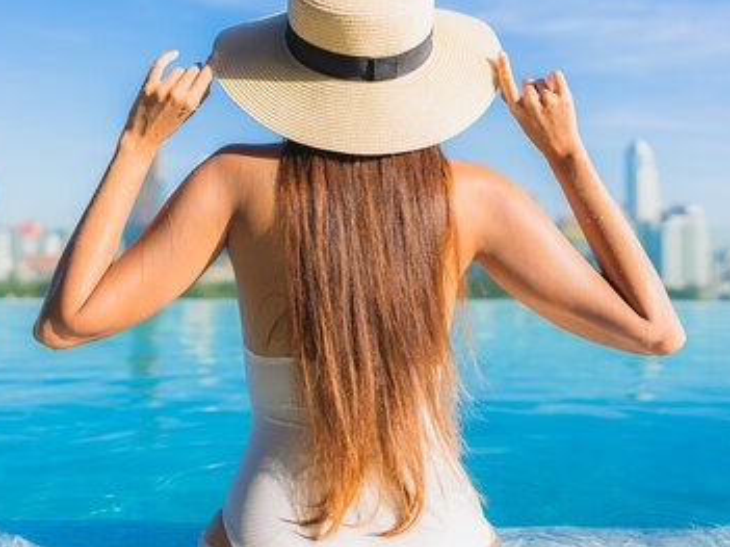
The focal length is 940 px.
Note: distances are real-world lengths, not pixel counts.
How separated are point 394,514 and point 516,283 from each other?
42 centimetres

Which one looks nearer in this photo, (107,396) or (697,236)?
(107,396)

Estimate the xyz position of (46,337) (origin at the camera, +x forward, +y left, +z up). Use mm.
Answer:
(1438, 488, -99)

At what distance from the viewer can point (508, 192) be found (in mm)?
1462

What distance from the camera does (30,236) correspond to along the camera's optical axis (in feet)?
145

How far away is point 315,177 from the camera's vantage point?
1399 millimetres

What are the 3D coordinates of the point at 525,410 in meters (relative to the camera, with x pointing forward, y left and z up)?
(6.09, -1.01, -0.86)

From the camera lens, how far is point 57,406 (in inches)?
235

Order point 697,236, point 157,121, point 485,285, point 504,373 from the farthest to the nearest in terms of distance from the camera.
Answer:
point 697,236 → point 504,373 → point 485,285 → point 157,121

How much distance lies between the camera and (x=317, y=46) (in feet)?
4.55

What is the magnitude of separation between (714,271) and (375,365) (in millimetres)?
41955

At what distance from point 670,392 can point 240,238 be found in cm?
607

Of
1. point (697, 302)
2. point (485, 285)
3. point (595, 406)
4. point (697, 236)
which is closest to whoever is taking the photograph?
point (485, 285)

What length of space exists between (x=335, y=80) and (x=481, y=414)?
4.73m

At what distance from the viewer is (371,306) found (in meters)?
1.44

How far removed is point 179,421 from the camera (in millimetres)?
5488

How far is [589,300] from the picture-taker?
1500mm

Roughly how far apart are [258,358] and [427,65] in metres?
0.54

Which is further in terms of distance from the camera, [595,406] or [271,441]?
[595,406]

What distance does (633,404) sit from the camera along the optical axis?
642 centimetres

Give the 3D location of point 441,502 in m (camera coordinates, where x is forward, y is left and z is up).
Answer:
(1.58, -0.13, -0.37)

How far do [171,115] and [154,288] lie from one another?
0.86ft
